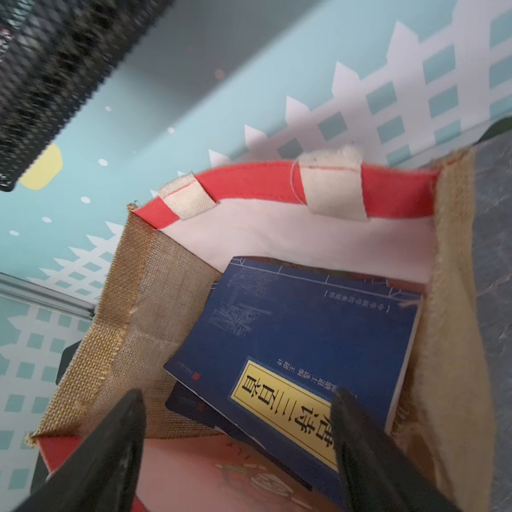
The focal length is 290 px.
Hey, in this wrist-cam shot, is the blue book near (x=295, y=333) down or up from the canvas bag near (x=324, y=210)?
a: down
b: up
a
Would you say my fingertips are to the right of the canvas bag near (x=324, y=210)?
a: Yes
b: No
b
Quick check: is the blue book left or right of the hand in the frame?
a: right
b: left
a
